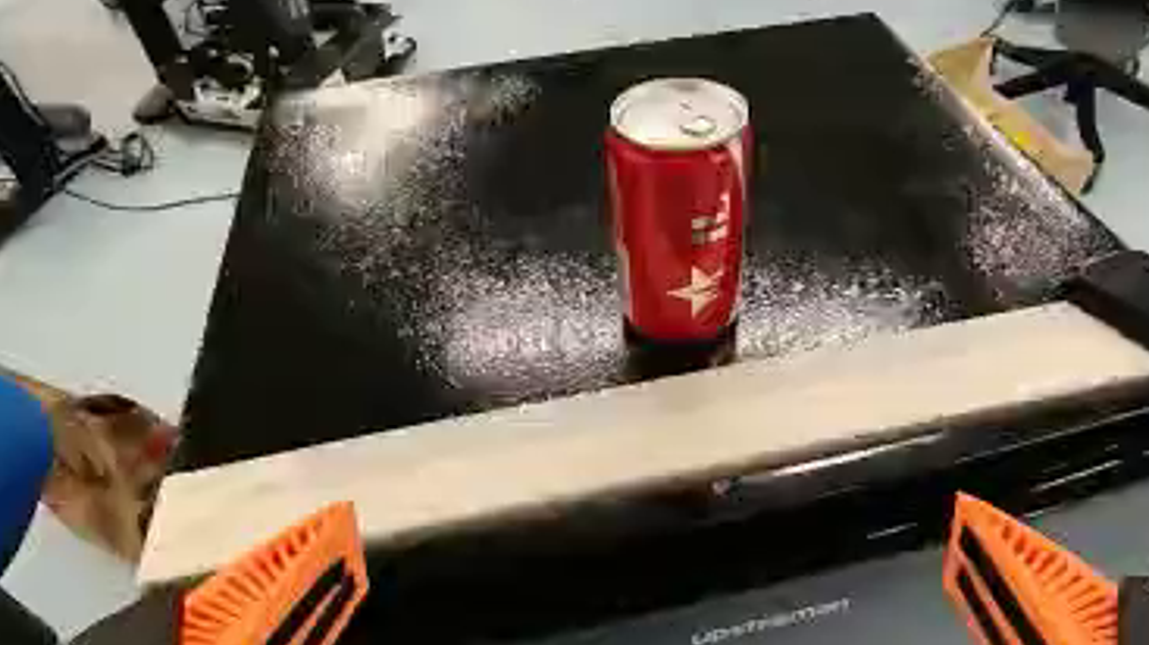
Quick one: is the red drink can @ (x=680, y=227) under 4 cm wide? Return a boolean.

False

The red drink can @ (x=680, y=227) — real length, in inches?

4.6 in

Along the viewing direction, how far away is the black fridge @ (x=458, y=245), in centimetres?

40.2 cm

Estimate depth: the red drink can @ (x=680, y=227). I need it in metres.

0.300 m

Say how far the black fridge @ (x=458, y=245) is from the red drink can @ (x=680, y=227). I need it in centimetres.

15.4 cm

